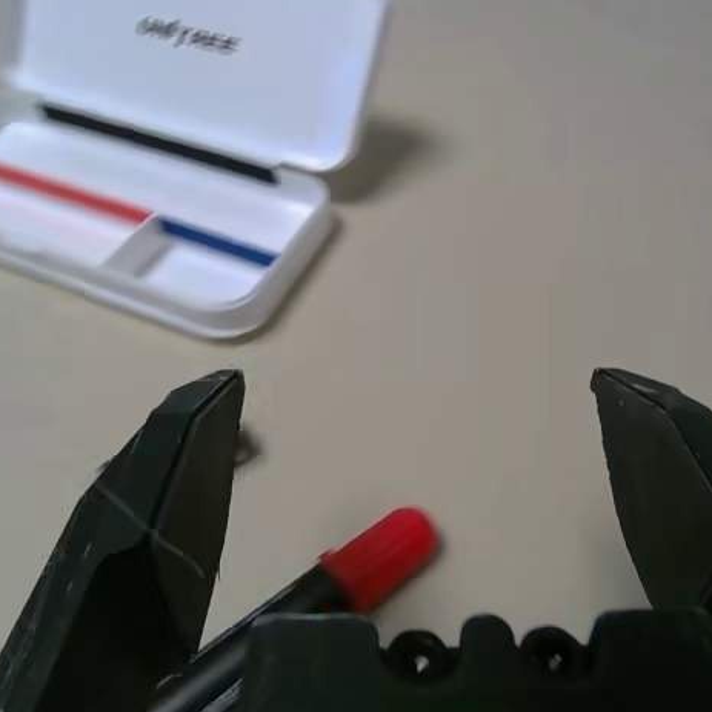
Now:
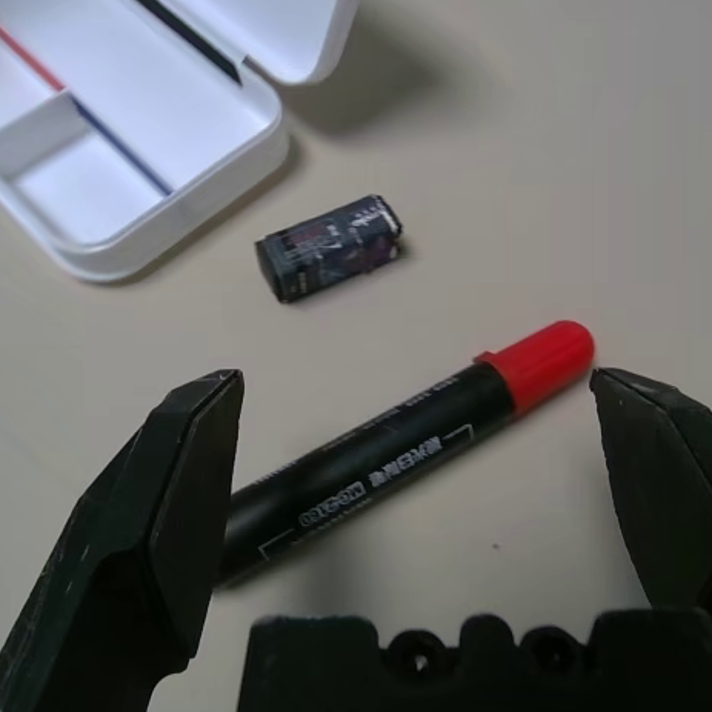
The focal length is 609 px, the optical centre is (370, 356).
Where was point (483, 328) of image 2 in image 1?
[331, 522]
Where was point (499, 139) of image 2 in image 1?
[341, 331]
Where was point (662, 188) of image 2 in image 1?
[493, 360]
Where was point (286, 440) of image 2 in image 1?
hidden
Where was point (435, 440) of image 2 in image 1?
hidden
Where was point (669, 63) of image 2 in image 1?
[492, 244]
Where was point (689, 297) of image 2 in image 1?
[526, 464]
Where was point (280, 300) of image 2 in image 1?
hidden
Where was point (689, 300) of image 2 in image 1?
[527, 467]
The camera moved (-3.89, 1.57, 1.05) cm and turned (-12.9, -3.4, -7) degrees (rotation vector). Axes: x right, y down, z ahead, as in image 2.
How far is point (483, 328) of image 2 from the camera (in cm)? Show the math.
Match in image 1: (331, 522)
Lens distortion: small
Without the rotation = (331, 522) rotated by (12.9, 3.4, 7) degrees = (357, 377)
Shift in x = 357 - 483 = -126 px
Pixels from centre = 357 - 370 = -13 px
Depth = (focal length * move right - pixels from centre * move ahead) / shift = (609 * (-3.89) - (-13) * 1.05) / (-126) = (-2369.01 - (-13.65)) / (-126) = -2355.36 / (-126) = 18.7 cm
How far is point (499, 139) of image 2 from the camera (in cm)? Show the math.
Match in image 1: (341, 331)
Lens distortion: small
Without the rotation = (341, 331) rotated by (12.9, 3.4, 7) degrees = (389, 189)
Shift in x = 389 - 499 = -110 px
Pixels from centre = 389 - 370 = 19 px
Depth = (focal length * move right - pixels from centre * move ahead) / shift = (609 * (-3.89) - 19 * 1.05) / (-110) = (-2369.01 - 19.95) / (-110) = -2388.96 / (-110) = 21.7 cm
